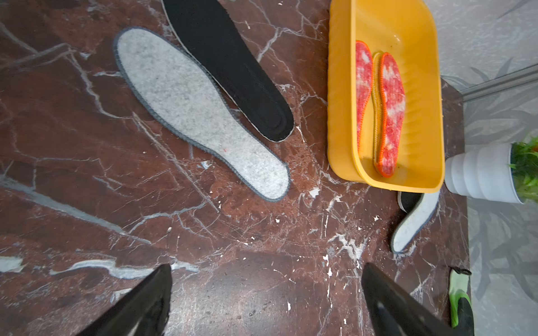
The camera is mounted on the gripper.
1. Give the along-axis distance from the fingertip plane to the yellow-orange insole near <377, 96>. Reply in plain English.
That'd be 327 mm.
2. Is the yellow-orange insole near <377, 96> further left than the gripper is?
nope
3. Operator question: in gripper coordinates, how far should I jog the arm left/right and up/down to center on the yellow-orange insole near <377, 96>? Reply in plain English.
It's 216 mm to the right and 37 mm up.
